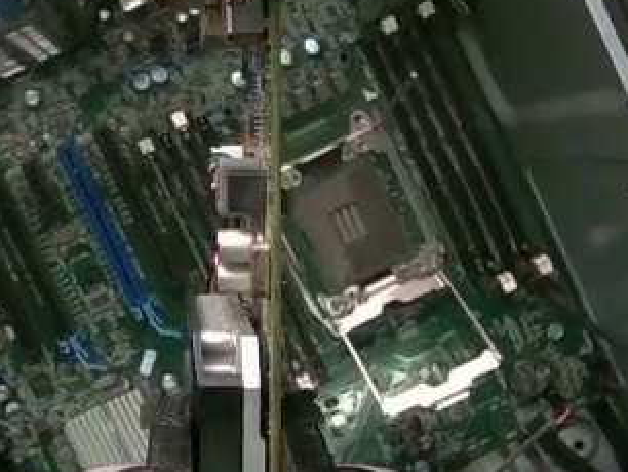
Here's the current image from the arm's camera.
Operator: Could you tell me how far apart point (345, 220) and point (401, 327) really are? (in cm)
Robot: 6
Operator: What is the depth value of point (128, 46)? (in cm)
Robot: 41
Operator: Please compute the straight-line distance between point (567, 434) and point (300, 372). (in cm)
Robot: 16
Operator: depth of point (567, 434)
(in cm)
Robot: 47
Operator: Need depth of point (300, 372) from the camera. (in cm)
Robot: 43
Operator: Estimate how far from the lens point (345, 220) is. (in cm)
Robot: 43
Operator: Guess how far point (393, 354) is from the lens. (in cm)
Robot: 44
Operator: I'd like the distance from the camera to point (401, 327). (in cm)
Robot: 44
